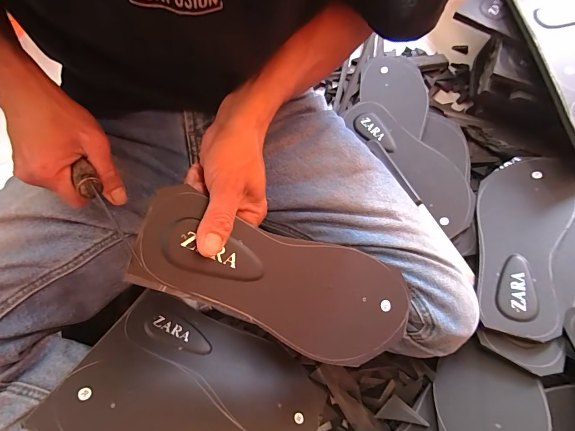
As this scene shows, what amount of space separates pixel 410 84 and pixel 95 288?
535 millimetres

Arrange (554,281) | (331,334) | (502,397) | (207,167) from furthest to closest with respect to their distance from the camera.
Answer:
(554,281) → (502,397) → (331,334) → (207,167)

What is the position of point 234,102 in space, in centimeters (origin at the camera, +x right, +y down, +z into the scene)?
(-4.6, -9.5, 28.4)

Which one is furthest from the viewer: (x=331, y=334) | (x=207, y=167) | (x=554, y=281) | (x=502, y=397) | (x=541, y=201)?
(x=541, y=201)

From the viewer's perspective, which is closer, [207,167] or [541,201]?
[207,167]

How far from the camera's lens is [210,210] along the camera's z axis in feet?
0.81

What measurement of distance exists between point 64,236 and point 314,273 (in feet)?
0.83

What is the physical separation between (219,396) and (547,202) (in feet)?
1.51

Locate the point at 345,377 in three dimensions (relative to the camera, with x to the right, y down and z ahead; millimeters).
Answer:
(69, 195, 374)

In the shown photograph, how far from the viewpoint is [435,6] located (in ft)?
0.98

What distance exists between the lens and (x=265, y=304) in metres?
0.26

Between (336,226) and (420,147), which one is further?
(420,147)

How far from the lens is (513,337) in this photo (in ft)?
1.11

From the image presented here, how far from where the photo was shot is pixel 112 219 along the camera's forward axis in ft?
1.11

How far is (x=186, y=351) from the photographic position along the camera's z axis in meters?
0.35

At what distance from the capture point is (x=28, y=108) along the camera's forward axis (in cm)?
26.7

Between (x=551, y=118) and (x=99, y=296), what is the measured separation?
644 millimetres

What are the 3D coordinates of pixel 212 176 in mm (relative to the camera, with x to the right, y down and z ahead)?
(-58, -29, 253)

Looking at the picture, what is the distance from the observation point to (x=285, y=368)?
382 mm

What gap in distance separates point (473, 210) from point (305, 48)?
29.7 centimetres

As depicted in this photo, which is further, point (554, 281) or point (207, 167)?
point (554, 281)

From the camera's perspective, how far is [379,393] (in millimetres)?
368

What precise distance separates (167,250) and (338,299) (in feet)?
0.51
